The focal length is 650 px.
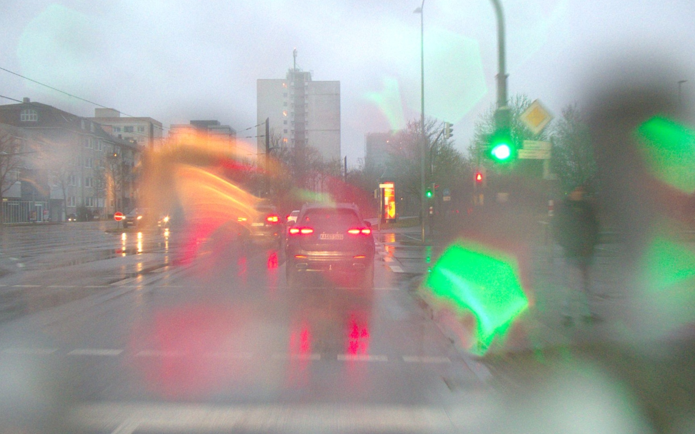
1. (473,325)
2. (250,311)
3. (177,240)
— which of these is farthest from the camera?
(177,240)

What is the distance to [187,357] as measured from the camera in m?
6.77

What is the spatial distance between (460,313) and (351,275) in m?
2.63

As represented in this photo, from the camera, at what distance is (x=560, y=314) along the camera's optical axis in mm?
8843

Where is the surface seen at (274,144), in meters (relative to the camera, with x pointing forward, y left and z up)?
(57.80, 6.44, 6.13)

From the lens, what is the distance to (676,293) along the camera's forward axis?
10.7 m

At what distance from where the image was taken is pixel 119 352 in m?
6.98

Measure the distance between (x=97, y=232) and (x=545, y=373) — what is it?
4339 centimetres

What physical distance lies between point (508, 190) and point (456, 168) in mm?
923

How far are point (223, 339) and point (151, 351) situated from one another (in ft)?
3.06

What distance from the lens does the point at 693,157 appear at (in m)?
44.3

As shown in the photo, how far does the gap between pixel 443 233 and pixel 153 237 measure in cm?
3837

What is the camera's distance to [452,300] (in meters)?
10.9

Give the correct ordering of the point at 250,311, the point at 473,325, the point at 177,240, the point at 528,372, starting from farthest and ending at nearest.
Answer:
1. the point at 177,240
2. the point at 250,311
3. the point at 473,325
4. the point at 528,372

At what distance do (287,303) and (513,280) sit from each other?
14.3 feet

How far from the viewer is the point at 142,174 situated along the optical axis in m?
45.8

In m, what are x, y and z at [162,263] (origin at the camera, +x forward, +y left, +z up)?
(46.03, 12.99, -3.13)

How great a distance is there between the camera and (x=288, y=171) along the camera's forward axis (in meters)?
12.6

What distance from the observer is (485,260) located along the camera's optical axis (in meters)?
10.8

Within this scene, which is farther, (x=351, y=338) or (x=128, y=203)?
(x=128, y=203)

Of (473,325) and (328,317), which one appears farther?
(328,317)

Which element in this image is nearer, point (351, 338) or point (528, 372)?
point (528, 372)

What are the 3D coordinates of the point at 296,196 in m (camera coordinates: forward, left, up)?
(12.63, 0.98, 0.38)
